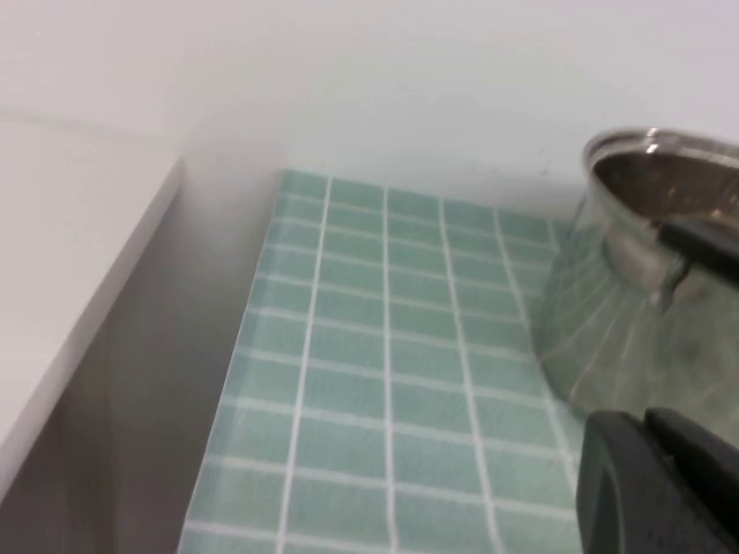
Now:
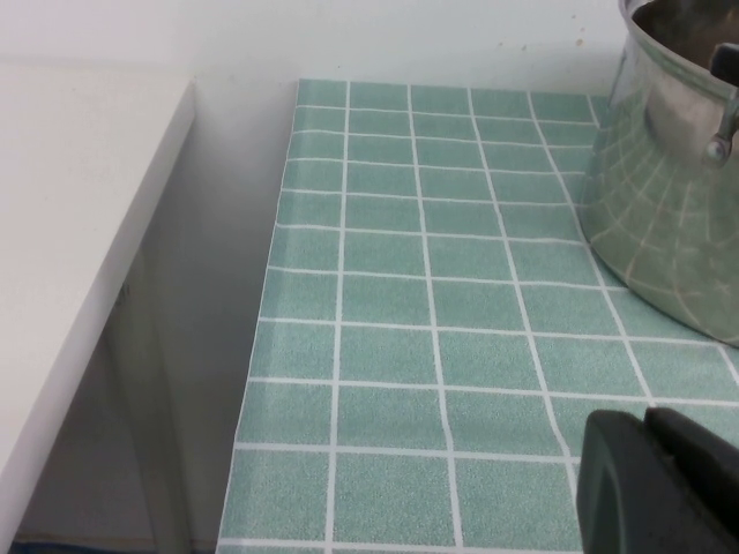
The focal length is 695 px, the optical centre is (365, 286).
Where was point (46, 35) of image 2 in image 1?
[47, 96]
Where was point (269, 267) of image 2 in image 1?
[236, 349]
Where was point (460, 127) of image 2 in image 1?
[429, 234]
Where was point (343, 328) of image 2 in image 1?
[302, 417]
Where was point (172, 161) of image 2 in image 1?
[152, 230]
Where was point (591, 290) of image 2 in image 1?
[538, 405]
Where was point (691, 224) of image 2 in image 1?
[632, 356]
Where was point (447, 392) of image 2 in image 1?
[396, 491]
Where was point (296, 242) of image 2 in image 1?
[264, 328]
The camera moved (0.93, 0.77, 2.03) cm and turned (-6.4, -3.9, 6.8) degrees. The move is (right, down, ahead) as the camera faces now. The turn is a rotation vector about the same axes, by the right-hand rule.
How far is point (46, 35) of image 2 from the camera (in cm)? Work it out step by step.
In image 1: (47, 96)
Lens distortion: small
With the camera's turn undone = (47, 96) rotated by (6.4, 3.9, -6.8) degrees = (68, 54)
Disparity in x = 68 − 46 = 22 px
Pixels from centre = 68 − 365 = -297 px
Depth = (focal length × move right − pixels from centre × move ahead) / disparity = (695 × 0.93 − (-297) × 2.03) / 22 = (646.35 − (-602.91)) / 22 = 1249.26 / 22 = 56.8 cm
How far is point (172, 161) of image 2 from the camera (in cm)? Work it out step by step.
In image 1: (152, 230)
Lens distortion: small
With the camera's turn undone = (152, 230) rotated by (6.4, 3.9, -6.8) degrees = (191, 176)
Disparity in x = 191 − 172 = 19 px
Pixels from centre = 191 − 365 = -174 px
Depth = (focal length × move right − pixels from centre × move ahead) / disparity = (695 × 0.93 − (-174) × 2.03) / 19 = (646.35 − (-353.22)) / 19 = 999.57 / 19 = 52.6 cm
